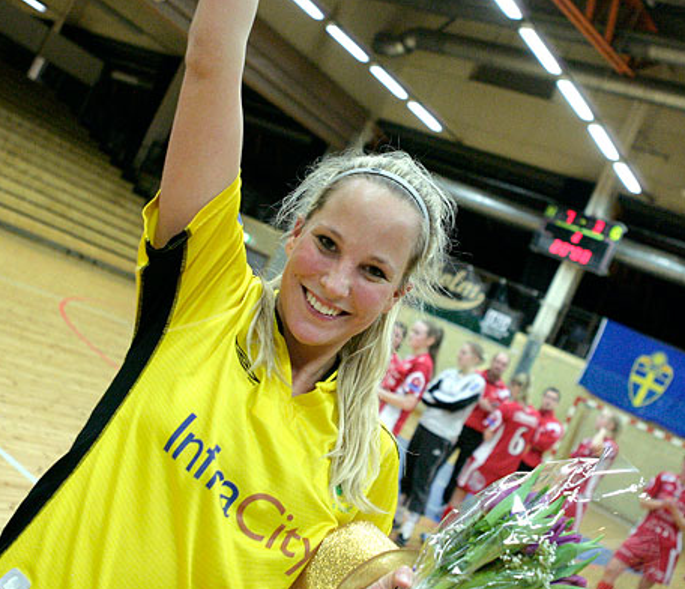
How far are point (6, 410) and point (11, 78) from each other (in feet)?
54.5

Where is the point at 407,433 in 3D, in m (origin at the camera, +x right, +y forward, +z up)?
(0.94, 12.24, -2.00)

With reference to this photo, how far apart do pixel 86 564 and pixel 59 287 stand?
11272mm

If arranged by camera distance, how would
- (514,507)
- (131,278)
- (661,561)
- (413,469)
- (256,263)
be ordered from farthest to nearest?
(131,278) → (256,263) → (413,469) → (661,561) → (514,507)

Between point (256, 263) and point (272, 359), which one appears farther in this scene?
point (256, 263)

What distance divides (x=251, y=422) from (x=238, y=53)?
1.84 ft

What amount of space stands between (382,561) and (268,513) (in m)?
0.18

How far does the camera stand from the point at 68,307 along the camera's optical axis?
10643 millimetres

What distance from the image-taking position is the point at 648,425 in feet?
42.7

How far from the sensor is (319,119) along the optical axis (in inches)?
643

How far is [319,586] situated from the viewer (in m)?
1.27

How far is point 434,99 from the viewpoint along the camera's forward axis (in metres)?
17.1

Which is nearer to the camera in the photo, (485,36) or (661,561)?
(661,561)

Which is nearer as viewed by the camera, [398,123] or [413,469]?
[413,469]

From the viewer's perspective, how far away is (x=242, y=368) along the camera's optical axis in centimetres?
130

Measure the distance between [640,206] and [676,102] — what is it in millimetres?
3534

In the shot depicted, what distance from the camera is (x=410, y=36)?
15475 mm

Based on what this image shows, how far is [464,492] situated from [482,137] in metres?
10.4

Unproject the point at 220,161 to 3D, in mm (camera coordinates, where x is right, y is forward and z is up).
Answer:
(-189, 1261, 205)

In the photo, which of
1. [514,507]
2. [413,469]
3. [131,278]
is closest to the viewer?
[514,507]

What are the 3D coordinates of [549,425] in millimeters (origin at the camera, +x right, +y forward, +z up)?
(1790, 7357, -1132)

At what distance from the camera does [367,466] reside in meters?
1.42

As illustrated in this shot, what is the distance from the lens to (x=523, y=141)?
53.6 feet
